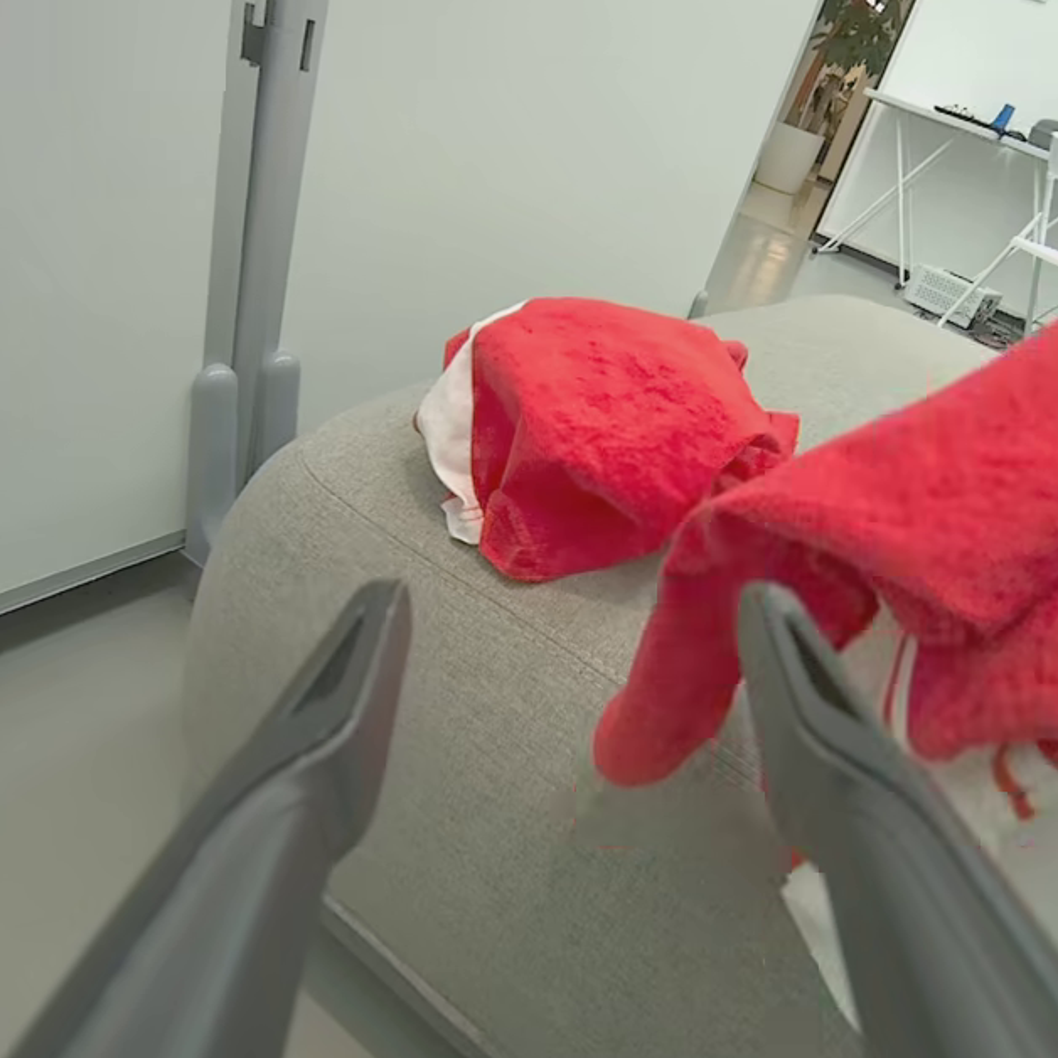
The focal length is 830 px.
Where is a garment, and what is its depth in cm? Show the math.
Location: (590, 418)
Endpoints: (437, 474), (742, 379)
Size in pixels = √((742 - 437)² + (474 - 379)²) = 319 px
Actual size ≈ 14.2 cm
Depth = focal length · actual size / size in pixels = 830 · 14.2 / 319 = 36.9 cm
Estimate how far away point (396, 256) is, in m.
0.767
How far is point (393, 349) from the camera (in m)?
0.835
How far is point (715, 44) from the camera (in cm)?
101.9
